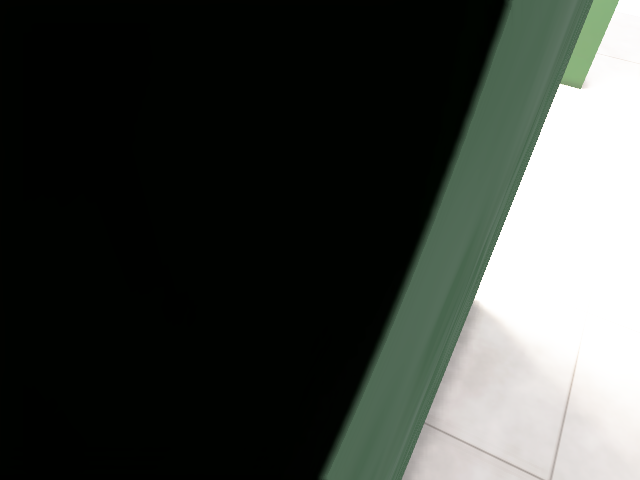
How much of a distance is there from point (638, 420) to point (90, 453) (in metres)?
1.357

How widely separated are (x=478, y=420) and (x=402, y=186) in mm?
815

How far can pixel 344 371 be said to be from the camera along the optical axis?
737mm

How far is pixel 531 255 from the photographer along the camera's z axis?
5.224 ft

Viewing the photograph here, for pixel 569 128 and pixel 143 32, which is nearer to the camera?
pixel 143 32

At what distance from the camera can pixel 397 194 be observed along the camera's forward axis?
2.054ft

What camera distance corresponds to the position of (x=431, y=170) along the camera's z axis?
0.786 meters

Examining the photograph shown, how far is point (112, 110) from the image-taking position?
0.171 metres

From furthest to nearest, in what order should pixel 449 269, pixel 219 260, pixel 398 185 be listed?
pixel 398 185, pixel 219 260, pixel 449 269

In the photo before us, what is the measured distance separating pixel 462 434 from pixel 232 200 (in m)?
1.116

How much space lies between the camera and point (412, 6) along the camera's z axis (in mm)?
416

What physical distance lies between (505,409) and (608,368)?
0.304 metres

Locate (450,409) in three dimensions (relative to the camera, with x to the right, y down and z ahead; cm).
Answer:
(30.2, 39.2, 125.8)

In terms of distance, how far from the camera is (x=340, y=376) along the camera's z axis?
2.370 ft

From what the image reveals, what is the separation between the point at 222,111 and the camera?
229 mm

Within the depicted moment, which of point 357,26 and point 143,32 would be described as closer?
point 143,32

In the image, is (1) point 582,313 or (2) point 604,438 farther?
(1) point 582,313

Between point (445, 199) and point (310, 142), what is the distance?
314mm

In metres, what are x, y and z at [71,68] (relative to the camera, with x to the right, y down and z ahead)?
(-0.069, -0.048, 0.151)

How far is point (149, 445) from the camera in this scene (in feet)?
0.921

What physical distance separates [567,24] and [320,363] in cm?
52.6

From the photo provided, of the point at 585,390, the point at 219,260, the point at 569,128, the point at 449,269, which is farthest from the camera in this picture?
the point at 569,128

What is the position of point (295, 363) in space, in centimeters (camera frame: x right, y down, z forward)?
(-2.2, 11.1, 48.7)
